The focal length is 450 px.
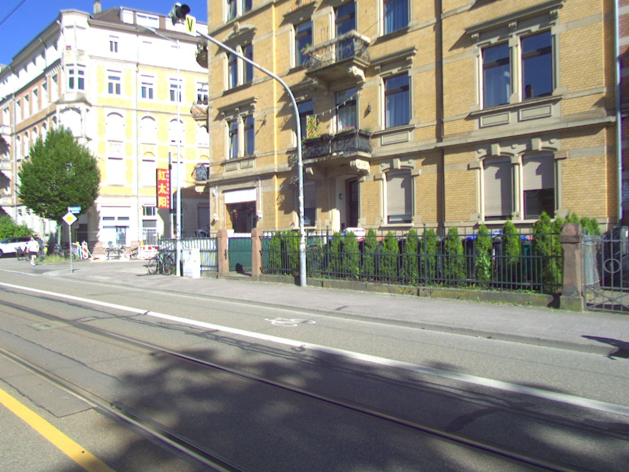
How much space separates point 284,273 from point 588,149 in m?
9.41

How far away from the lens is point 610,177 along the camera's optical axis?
13.6m

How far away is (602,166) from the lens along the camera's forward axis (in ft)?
44.8

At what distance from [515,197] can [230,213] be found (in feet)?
46.6

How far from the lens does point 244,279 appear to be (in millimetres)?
14344

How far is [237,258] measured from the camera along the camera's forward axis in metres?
15.6

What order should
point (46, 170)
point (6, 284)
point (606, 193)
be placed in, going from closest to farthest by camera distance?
point (606, 193), point (6, 284), point (46, 170)

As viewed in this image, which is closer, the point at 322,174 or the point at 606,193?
the point at 606,193

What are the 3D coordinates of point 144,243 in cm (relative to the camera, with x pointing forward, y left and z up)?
(3941, 1528, -64)

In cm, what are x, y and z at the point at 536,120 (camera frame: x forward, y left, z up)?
(1466, -678, 344)

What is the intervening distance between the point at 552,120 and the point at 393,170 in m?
5.47

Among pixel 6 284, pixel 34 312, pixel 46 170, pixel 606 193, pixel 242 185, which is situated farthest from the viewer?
pixel 46 170

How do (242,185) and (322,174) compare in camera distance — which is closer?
(322,174)

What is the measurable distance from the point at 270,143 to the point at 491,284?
549 inches

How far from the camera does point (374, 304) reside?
10179 millimetres

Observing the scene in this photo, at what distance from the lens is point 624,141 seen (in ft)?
44.2

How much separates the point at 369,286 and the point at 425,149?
23.9ft

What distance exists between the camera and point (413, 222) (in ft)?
56.8

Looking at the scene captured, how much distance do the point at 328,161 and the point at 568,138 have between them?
8.10 metres

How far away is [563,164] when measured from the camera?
14.2 meters

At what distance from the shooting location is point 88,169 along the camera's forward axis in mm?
31267

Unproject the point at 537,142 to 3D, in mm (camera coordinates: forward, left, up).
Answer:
(14581, -6750, 2792)
